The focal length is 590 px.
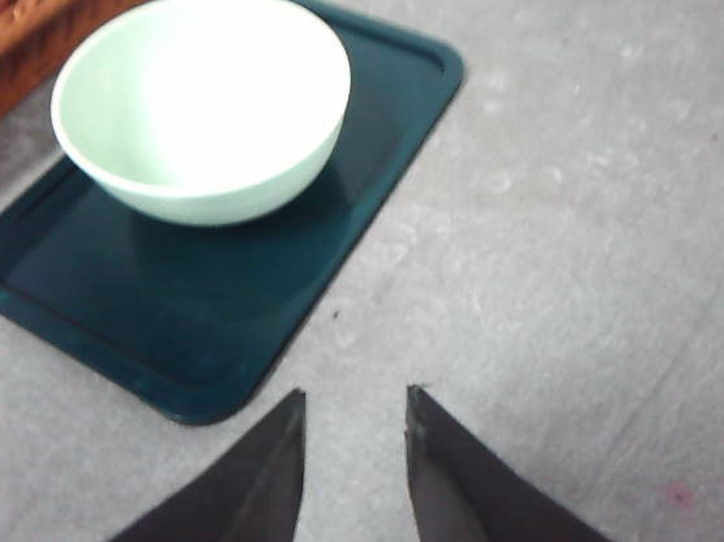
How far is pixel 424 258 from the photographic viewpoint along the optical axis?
0.292m

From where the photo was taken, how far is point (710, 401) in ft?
0.839

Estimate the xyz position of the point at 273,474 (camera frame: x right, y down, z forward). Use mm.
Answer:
(-13, 31, 89)

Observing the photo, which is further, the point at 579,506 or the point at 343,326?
the point at 343,326

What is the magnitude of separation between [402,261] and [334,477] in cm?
10.7

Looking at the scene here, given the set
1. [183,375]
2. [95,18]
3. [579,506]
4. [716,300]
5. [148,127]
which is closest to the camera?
[579,506]

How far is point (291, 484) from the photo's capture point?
0.337 ft

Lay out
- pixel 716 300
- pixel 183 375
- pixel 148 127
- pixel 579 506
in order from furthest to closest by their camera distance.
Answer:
pixel 148 127
pixel 716 300
pixel 183 375
pixel 579 506

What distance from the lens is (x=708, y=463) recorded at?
0.243 meters

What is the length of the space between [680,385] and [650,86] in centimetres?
18.7

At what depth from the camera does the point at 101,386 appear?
25.8 cm

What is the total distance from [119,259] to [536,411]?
0.677ft

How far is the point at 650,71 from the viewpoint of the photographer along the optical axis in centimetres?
36.0

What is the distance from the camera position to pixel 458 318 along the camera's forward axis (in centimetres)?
27.6

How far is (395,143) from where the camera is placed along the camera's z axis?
32.6 cm

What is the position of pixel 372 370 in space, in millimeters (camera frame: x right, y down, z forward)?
(5, 44, 262)

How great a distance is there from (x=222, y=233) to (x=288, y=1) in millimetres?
183

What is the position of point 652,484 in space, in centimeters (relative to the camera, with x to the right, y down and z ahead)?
(11.6, 8.5, 23.9)

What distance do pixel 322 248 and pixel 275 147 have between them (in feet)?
0.216

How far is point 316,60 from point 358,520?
0.684ft

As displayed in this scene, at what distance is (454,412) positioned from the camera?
9.96 inches

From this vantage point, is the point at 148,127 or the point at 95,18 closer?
the point at 148,127

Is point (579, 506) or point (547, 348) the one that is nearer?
point (579, 506)
